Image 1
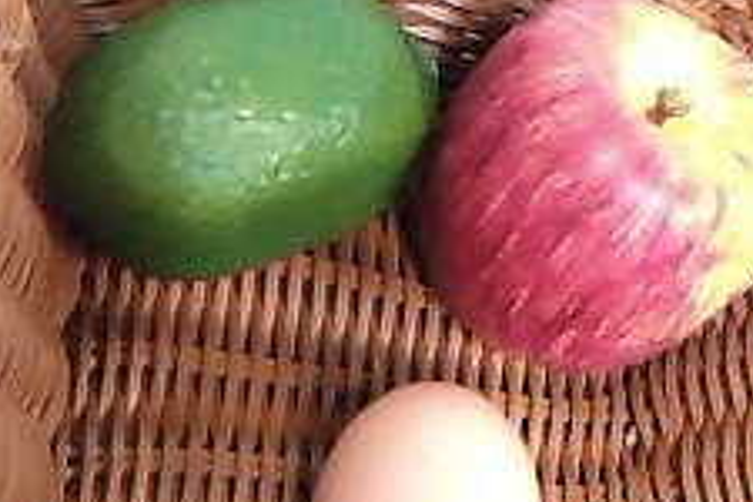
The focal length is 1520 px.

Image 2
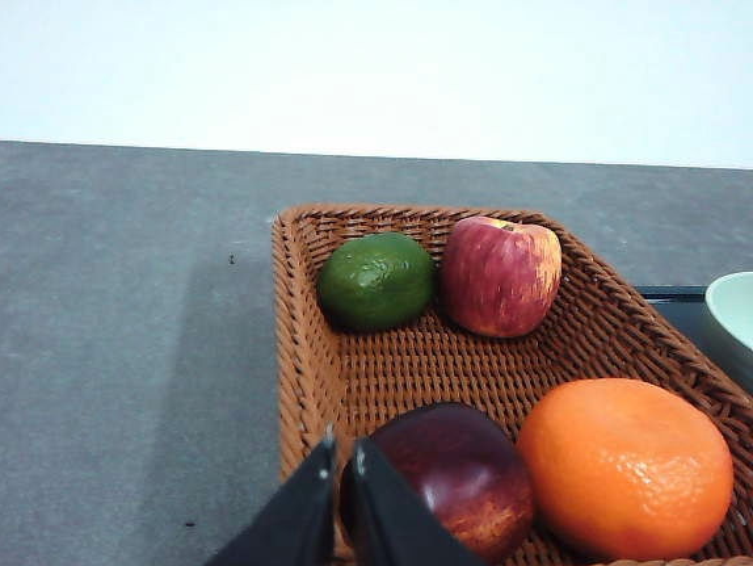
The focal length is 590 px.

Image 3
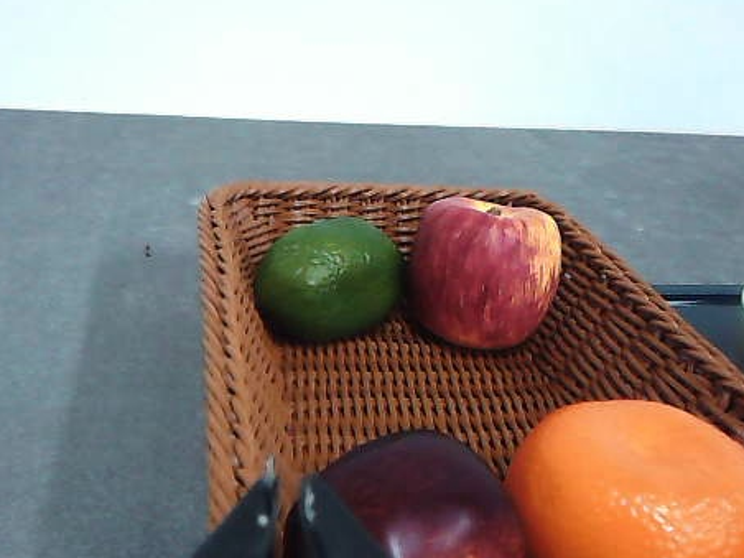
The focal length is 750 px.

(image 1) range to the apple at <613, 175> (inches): 11.0
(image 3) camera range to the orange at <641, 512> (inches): 8.3
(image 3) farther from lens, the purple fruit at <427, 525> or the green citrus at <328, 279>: green citrus
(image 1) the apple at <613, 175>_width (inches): 2.7
